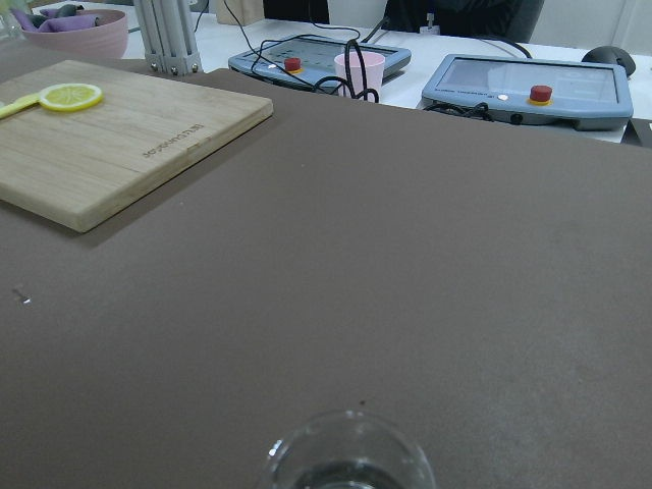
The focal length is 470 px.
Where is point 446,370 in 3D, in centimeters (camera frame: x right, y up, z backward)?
(6.0, -6.3, -23.5)

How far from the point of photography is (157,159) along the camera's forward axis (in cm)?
38.5

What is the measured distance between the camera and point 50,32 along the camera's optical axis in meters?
0.877

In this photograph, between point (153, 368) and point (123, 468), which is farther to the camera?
point (153, 368)

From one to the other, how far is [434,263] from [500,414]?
0.352ft

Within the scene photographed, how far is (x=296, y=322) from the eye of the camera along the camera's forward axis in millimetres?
263

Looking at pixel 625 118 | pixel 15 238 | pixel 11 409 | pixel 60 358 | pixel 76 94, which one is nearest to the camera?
pixel 11 409

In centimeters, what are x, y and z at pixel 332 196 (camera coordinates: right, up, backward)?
(0.4, 3.7, -36.6)

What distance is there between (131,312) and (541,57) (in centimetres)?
92.8

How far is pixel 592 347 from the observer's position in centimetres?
24.3

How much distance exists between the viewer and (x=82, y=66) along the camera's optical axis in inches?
23.42

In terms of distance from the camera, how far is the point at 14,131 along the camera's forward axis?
440mm

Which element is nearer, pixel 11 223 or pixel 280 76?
pixel 11 223

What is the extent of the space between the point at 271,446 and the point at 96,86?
484 mm

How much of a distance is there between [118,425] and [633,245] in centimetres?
32.1

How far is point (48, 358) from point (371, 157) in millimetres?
284

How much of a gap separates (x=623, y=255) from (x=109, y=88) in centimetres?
52.0

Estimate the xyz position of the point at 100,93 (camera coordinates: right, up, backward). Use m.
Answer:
(-0.238, 0.157, -0.493)

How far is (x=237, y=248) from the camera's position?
0.318 metres

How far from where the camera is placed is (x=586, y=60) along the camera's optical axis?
86.9 cm

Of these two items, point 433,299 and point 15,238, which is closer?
point 433,299

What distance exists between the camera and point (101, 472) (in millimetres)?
199

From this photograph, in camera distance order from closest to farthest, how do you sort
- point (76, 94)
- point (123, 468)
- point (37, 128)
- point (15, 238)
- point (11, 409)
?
1. point (123, 468)
2. point (11, 409)
3. point (15, 238)
4. point (37, 128)
5. point (76, 94)
